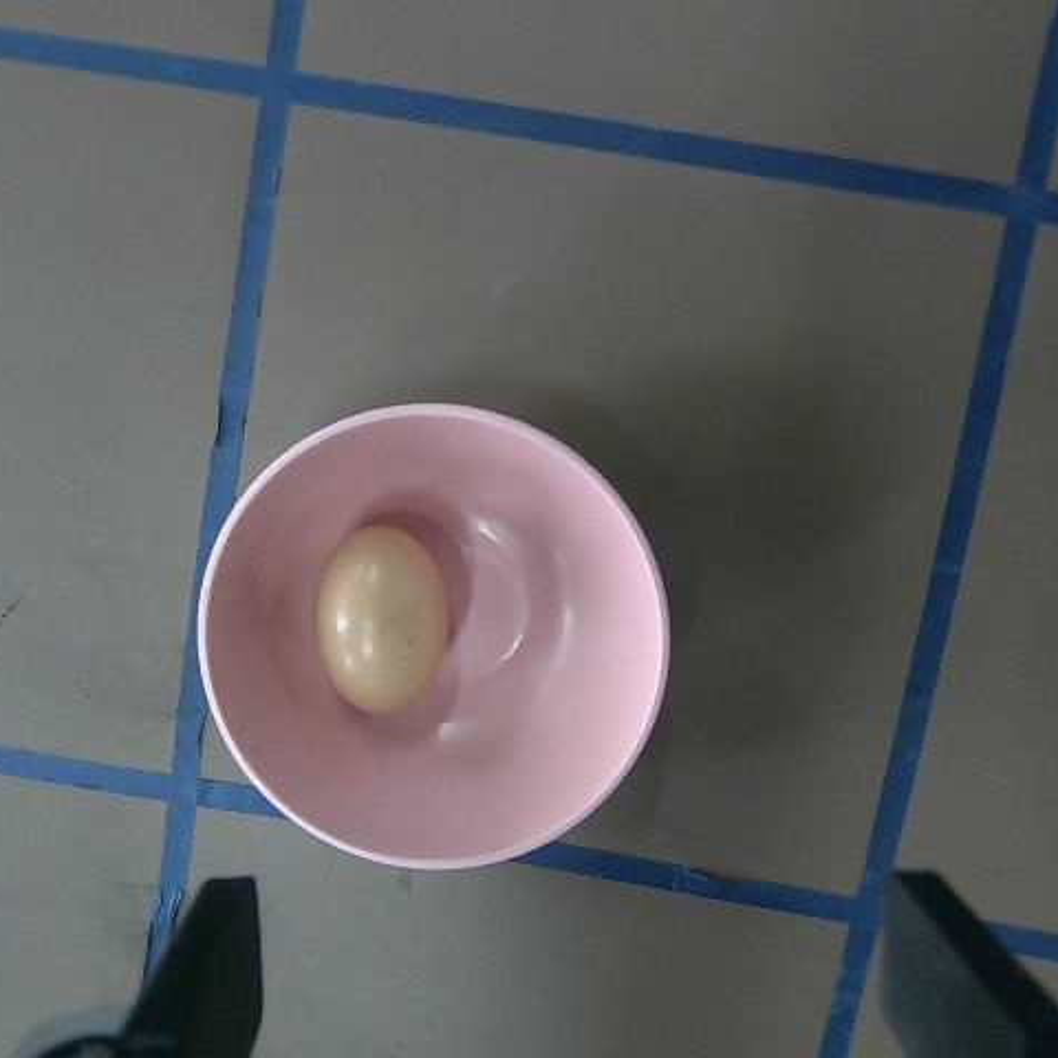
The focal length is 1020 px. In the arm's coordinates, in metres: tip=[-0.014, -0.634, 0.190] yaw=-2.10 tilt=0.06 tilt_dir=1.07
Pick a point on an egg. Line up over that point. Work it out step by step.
Egg: at (382, 607)
Spot straight below the gripper: (555, 650)
Gap right in the picture ≈ -0.053 m
Gap up in the picture ≈ 0.018 m
Picture right, in the arm's axes = (cos(yaw), sin(yaw)) = (cos(-2.10), sin(-2.10)) = (-0.505, -0.863)
Picture up, in the arm's axes = (-sin(yaw), cos(yaw)) = (0.863, -0.505)
Move = gap right × picture right + gap up × picture up = -0.053 × (-0.505, -0.863) + 0.018 × (0.863, -0.505) = (0.042, 0.037) m
Goal = tip + move = (-0.014, -0.634) + (0.042, 0.037) = (0.028, -0.597) m
Distance to move = √(0.042² + 0.037²) = 0.056 m
Already lined up (within 0.02 m)? 0.056 ≥ 0.02, so no
